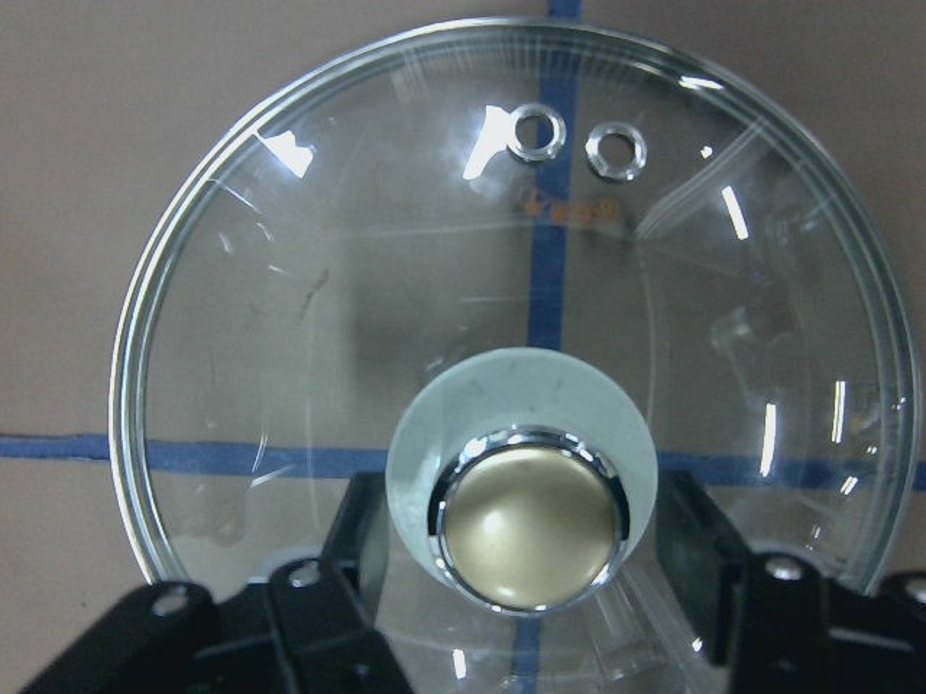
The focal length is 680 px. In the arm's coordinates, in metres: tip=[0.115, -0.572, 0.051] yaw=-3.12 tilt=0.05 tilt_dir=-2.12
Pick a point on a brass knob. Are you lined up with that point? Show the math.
Brass knob: pixel (533, 521)
Spot straight below the gripper: (523, 508)
Offset right in the image ≈ 0.001 m
Offset up in the image ≈ 0.004 m
Image right, in the arm's axes = (cos(yaw), sin(yaw)) = (cos(-3.12), sin(-3.12)) = (-1.000, -0.022)
Image up, in the arm's axes = (-sin(yaw), cos(yaw)) = (0.022, -1.000)
Move = offset right × image right + offset up × image up = 0.001 × (-1.000, -0.022) + 0.004 × (0.022, -1.000) = (-0.001, -0.004) m
Target = tip + move = (0.115, -0.572) + (-0.001, -0.004) = (0.114, -0.576) m
Length of the move = √((-0.001)² + (-0.004)²) = 0.004 m
Lined up (within 0.02 m)? 0.004 < 0.02, so yes
